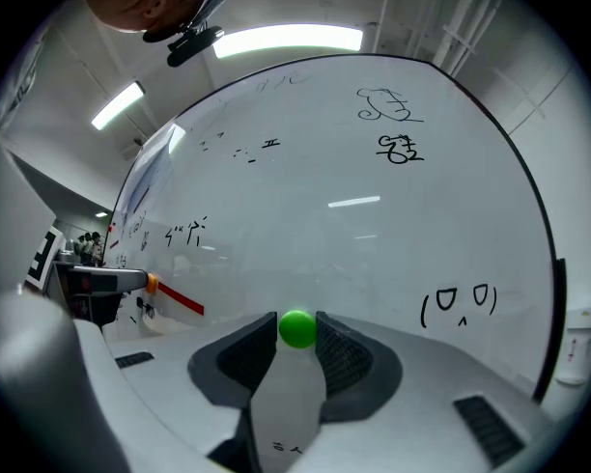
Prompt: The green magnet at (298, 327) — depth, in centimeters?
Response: 10.3 centimetres

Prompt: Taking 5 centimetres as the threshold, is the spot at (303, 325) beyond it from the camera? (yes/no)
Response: yes

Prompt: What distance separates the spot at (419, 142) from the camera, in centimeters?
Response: 11.6 centimetres

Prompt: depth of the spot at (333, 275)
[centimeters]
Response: 10.7 centimetres

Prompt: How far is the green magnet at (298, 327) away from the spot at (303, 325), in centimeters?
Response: 0.4 centimetres

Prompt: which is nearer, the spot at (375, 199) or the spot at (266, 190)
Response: the spot at (375, 199)

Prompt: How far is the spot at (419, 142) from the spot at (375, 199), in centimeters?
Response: 10.1 centimetres

